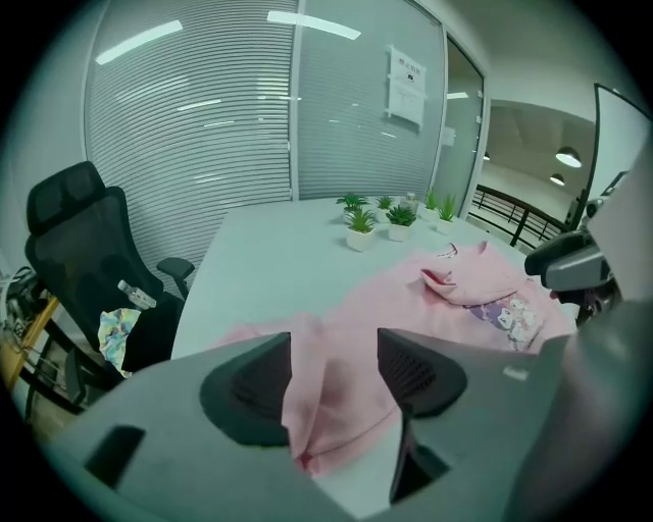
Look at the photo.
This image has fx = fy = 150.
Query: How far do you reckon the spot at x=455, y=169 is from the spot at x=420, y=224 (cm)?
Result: Approx. 160.7 centimetres
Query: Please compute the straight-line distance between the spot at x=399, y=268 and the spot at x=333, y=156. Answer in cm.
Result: Approx. 71.1 centimetres
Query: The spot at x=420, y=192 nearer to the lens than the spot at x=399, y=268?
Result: No
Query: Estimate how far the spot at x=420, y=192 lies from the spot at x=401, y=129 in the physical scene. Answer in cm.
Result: Approx. 52.4 centimetres
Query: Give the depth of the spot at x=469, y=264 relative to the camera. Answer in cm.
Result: Approx. 29.9 centimetres
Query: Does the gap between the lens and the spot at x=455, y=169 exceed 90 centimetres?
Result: Yes
